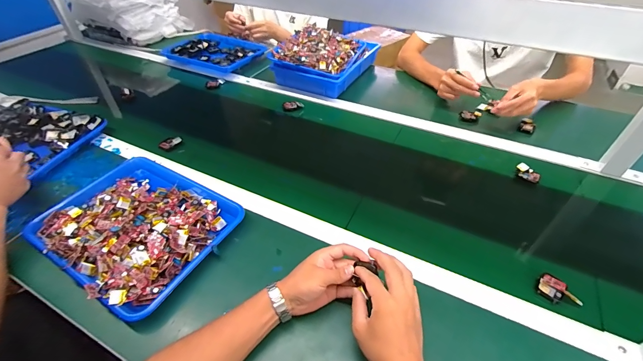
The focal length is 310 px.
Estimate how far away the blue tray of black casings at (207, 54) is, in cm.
115.9
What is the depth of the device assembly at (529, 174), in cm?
68.5
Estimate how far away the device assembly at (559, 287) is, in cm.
48.8
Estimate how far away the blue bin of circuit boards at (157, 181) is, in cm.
57.7
